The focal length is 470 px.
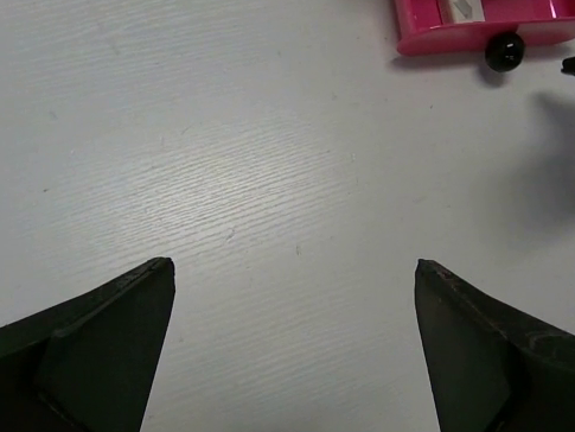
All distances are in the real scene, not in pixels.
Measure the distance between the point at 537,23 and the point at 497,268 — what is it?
7.62 inches

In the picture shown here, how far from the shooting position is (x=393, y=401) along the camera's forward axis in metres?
0.321

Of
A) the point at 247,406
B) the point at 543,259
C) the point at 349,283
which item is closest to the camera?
the point at 247,406

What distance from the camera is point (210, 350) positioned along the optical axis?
30.9 cm

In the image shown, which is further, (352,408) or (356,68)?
(356,68)

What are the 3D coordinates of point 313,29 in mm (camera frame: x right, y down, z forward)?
(21, -147, 366)

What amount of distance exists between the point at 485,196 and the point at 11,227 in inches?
13.41

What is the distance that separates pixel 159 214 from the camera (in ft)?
1.051

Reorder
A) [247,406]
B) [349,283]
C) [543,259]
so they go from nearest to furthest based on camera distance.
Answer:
[247,406]
[349,283]
[543,259]

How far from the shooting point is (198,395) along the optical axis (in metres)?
0.303

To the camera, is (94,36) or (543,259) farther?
(543,259)

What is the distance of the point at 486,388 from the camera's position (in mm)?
87

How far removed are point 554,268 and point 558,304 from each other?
28 millimetres

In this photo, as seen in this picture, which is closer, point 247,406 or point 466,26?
point 247,406

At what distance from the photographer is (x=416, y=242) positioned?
0.346 m

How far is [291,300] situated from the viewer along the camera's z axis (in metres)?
0.324

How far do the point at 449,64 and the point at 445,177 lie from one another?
98 mm

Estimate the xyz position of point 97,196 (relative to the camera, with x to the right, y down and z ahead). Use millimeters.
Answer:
(-126, -13, 316)

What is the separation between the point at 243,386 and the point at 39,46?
27.1 centimetres

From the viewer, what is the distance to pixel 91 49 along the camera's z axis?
334mm

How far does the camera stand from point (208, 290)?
31.6cm

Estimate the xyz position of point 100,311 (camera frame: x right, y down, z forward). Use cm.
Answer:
(-4.0, 2.0, 10.1)

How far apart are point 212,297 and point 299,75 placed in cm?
17.8
